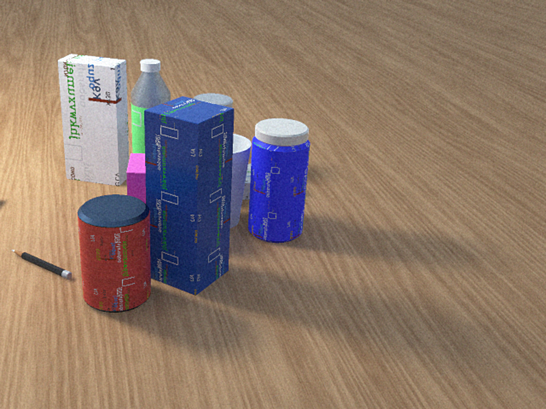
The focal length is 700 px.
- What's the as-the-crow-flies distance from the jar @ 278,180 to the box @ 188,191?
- 6.4 inches
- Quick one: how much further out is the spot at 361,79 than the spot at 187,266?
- 35.9 inches
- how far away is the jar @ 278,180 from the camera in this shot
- 34.2 inches
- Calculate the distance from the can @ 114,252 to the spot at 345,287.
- 10.9 inches
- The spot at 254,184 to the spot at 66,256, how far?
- 9.8 inches
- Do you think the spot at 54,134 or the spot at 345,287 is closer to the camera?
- The spot at 345,287
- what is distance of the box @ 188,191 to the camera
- 29.0 inches
